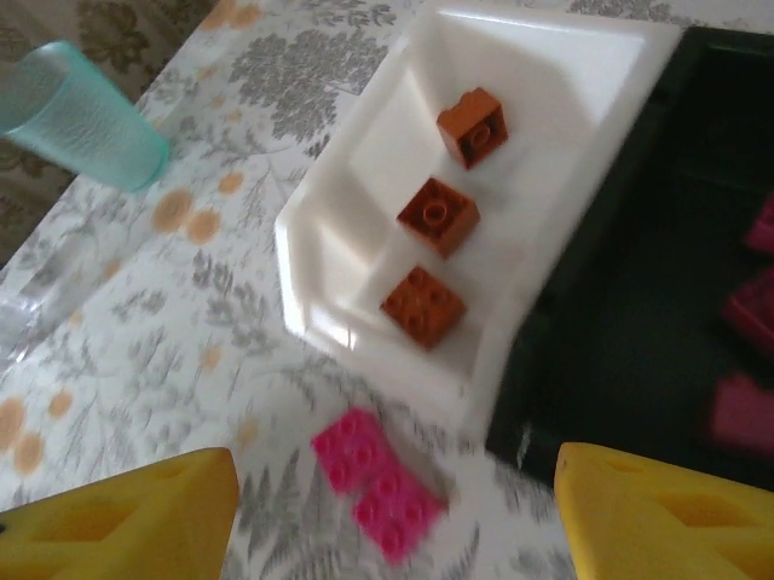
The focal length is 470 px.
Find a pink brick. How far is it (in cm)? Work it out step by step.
Location: (353, 450)
Opposite edges: (326, 472), (380, 430)
Span in the image = sqrt((380 - 326)^2 + (472 - 430)^2) = 68 px
True span ≈ 3.3 cm
Distance = focal length * true span / span in the image = 470 * 3.3 / 68 = 22.8 cm
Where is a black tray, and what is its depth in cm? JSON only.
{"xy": [624, 347], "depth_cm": 21.5}
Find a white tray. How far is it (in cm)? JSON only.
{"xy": [571, 77], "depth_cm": 21.9}
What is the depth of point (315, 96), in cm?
35.7
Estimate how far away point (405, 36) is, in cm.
23.2
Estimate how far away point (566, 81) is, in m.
0.223
